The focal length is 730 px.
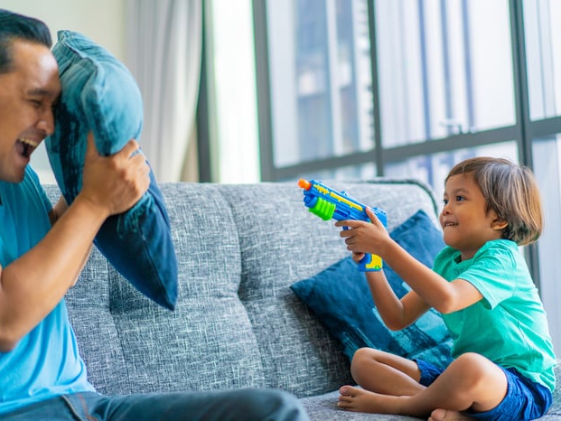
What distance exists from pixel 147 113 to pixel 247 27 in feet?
2.70

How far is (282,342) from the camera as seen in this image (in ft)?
5.86

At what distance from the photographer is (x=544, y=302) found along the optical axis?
2811 millimetres

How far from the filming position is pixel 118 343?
159cm

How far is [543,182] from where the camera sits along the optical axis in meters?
2.84

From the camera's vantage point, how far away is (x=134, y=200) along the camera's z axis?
109 centimetres

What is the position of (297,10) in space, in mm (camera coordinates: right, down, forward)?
(103, -1195, 4354)

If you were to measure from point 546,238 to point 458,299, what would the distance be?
4.99 feet

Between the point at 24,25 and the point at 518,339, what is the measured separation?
1.16 meters

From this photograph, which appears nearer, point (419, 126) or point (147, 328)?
point (147, 328)

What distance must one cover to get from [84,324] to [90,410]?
0.53 metres

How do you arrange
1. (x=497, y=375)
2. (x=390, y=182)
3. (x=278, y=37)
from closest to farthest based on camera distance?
(x=497, y=375) → (x=390, y=182) → (x=278, y=37)

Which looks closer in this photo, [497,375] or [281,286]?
[497,375]

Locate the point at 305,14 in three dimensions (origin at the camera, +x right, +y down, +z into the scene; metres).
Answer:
(0.15, -1.15, 4.30)

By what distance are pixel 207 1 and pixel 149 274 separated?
3635 millimetres

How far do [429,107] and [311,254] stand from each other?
183cm

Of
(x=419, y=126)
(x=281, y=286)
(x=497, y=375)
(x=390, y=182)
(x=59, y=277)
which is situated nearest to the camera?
(x=59, y=277)

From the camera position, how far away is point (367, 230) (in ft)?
5.15

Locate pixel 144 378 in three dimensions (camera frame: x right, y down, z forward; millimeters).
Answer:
(-292, 362, 1580)

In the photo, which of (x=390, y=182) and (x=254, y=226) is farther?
(x=390, y=182)

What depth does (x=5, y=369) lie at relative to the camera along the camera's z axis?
3.42 feet

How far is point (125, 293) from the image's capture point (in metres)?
1.63

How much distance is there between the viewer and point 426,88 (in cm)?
355
